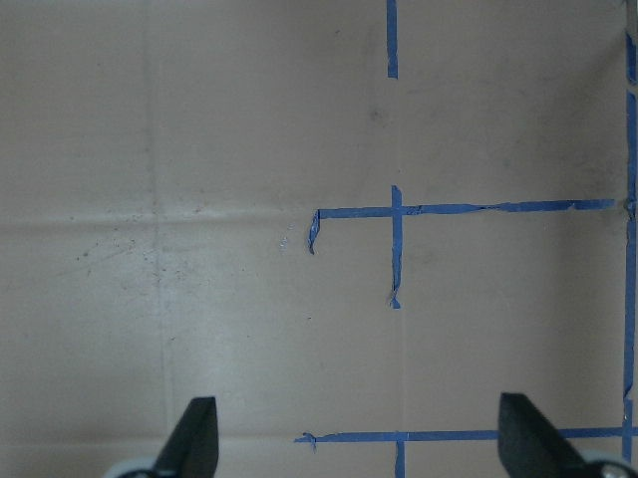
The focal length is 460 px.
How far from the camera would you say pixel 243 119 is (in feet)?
1.563

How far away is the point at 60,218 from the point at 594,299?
56.5 cm

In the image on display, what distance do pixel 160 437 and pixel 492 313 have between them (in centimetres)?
38.0

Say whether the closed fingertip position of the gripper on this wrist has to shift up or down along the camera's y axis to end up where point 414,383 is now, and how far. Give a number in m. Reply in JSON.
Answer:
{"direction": "down", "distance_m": 0.096}

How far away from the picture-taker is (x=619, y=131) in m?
0.466

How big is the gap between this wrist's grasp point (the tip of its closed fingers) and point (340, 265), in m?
0.326

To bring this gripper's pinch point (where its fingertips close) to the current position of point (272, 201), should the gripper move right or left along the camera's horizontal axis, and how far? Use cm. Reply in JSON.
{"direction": "left", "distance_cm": 6.2}

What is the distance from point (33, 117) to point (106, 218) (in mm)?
130

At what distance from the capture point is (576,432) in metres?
0.489

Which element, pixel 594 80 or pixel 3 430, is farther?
pixel 3 430

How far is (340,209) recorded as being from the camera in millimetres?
480

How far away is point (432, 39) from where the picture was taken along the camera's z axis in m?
0.465

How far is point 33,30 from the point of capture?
1.561 ft

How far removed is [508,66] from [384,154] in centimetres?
15.2

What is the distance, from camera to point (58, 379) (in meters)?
0.502

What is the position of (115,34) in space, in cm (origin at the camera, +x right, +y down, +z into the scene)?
(-21.1, -21.0, 47.4)

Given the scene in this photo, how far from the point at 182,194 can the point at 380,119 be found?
0.218 meters

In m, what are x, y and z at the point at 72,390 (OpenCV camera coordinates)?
(-0.270, 0.165, 0.502)

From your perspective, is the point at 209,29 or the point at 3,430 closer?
the point at 209,29

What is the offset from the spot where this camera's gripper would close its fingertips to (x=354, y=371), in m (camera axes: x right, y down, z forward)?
(0.023, 0.084, 0.332)

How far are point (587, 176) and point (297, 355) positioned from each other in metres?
0.351

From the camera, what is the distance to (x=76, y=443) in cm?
50.7

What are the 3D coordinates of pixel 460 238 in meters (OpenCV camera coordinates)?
(0.143, 0.000, 0.479)

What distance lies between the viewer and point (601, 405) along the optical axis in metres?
0.487
